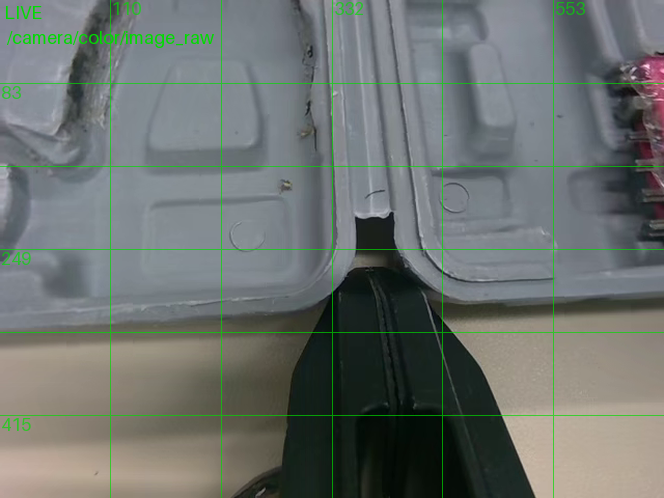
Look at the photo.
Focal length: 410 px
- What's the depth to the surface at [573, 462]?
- 0.089 meters.
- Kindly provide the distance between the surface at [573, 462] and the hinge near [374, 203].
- 0.072 meters.
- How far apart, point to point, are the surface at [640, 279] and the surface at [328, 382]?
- 0.073 meters.
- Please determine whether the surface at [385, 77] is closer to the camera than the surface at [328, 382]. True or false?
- False.
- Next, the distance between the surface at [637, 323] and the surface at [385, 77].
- 0.085 meters.
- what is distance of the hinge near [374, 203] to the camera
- 0.082 meters.
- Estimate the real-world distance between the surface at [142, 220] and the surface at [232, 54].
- 0.048 meters.
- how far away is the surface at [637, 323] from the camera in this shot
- 0.099 meters.
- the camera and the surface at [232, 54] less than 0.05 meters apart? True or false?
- False.
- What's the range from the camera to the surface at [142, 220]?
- 0.095 meters.
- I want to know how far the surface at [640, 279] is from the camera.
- 0.087 meters.
